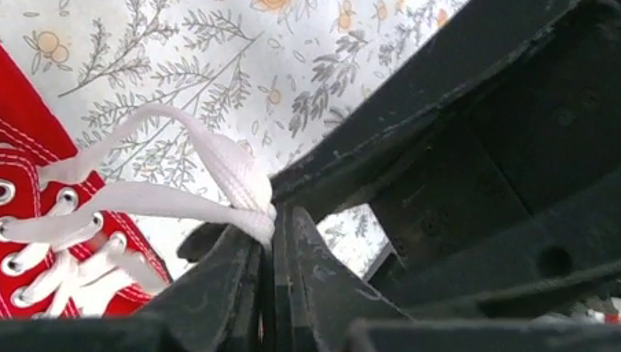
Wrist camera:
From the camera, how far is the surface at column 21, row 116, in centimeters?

20.6cm

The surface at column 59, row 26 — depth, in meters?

0.267m

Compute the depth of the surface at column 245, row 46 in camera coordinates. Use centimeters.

35.4cm

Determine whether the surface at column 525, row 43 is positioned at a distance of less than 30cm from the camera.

yes

